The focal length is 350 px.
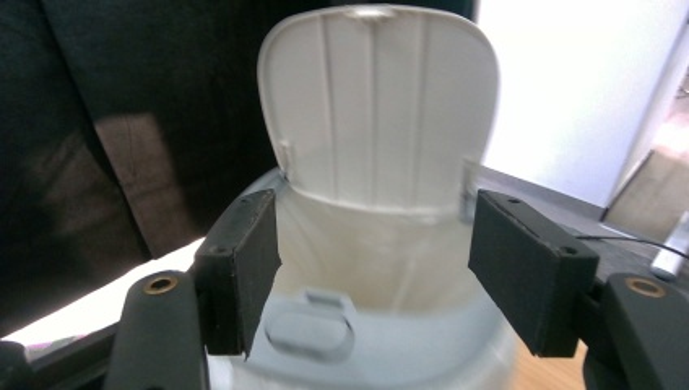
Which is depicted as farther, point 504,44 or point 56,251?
point 504,44

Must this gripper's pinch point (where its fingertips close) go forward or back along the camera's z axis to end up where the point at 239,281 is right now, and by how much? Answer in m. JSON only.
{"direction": "back", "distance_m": 0.042}

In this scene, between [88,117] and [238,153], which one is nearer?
[88,117]

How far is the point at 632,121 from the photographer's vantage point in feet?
4.353

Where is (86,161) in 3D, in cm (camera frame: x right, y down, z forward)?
(-71.0, -9.1, 96.8)

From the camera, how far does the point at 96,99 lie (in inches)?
36.52

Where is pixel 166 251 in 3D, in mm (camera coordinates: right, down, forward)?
(-630, 201, 1251)

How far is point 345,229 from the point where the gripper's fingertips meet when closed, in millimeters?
199

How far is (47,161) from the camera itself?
0.906 meters

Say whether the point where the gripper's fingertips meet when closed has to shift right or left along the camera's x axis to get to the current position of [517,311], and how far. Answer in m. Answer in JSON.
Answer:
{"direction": "right", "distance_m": 0.031}

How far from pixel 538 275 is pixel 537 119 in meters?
1.732

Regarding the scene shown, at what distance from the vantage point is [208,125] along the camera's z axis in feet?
3.807

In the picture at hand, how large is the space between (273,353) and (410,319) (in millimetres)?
65

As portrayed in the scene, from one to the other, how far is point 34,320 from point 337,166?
4.080 ft

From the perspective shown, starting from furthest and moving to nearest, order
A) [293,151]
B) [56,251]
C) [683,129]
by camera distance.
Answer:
[683,129] → [56,251] → [293,151]

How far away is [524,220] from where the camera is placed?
0.081 metres

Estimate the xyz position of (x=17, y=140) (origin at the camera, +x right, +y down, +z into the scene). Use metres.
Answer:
(-0.789, -0.130, 0.847)

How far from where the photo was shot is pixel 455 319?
0.168 m

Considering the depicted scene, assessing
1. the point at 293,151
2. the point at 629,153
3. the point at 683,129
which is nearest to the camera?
the point at 293,151

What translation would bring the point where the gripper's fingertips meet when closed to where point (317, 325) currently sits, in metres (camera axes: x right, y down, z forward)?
(-0.021, 0.056, 0.056)

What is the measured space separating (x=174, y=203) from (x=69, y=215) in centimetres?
29.0

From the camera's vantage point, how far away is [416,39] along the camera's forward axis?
0.220 metres

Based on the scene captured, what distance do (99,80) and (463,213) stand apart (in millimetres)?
1024

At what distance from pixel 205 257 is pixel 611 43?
1.664 metres

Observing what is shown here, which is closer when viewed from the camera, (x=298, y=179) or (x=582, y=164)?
(x=298, y=179)

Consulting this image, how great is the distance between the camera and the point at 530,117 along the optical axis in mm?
1579

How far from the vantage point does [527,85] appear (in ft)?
5.023
